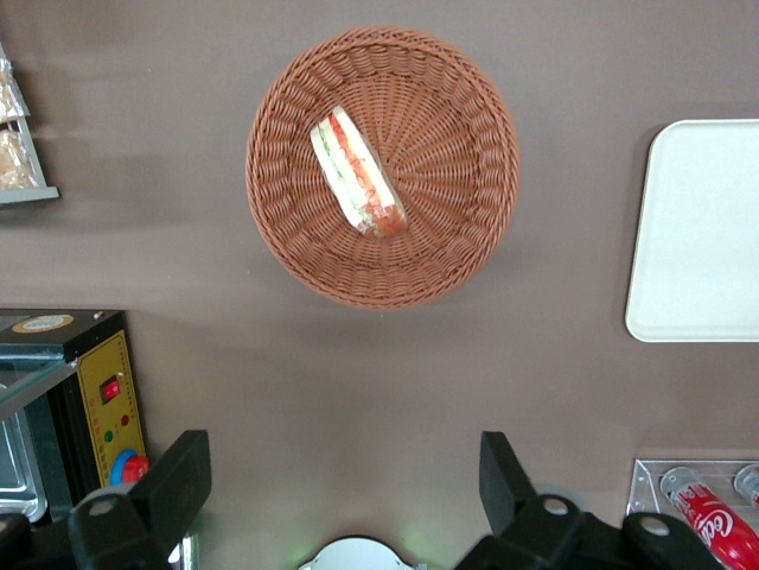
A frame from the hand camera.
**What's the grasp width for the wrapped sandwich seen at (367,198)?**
5.4 centimeters

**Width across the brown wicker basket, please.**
28.9 centimeters

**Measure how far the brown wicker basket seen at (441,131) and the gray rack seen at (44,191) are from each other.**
46.8 centimeters

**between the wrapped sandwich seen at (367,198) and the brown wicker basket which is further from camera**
The brown wicker basket

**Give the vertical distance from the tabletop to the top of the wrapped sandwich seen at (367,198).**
12.8 centimeters

